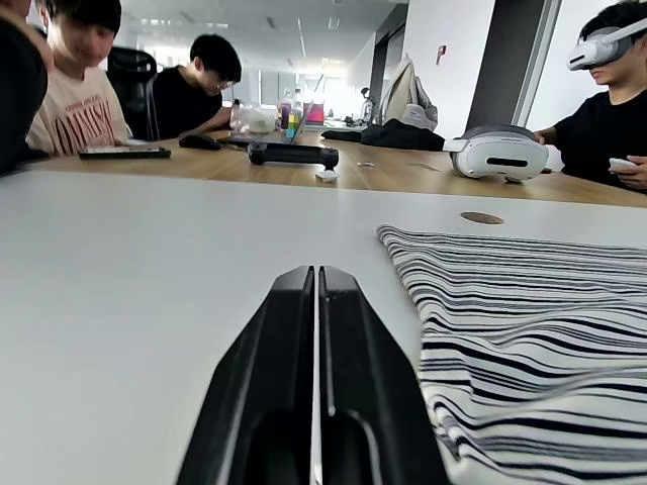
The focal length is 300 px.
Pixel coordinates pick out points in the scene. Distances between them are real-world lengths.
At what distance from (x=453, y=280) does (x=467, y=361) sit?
0.09 m

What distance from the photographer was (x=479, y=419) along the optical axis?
12.3 centimetres

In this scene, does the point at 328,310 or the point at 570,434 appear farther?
the point at 570,434

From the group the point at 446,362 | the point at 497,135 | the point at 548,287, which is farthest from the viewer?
the point at 497,135

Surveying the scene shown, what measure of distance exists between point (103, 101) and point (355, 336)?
119.8cm

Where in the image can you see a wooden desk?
(304, 171)

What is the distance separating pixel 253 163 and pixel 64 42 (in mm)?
645

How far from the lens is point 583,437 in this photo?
0.380ft

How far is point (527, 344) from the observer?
16.6 cm

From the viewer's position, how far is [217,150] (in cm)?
81.1

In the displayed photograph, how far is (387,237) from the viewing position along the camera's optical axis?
29.7 centimetres

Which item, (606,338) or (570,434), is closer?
(570,434)

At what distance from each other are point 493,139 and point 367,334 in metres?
0.70

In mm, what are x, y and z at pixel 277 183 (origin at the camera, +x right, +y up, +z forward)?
(-83, 132, 522)

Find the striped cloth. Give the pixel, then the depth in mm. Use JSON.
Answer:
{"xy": [526, 314], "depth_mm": 196}

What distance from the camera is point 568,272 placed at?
0.27m

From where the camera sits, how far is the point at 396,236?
302mm

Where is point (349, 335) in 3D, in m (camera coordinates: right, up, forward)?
(0.005, -0.016, 0.064)

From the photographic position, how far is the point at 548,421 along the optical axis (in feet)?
0.40
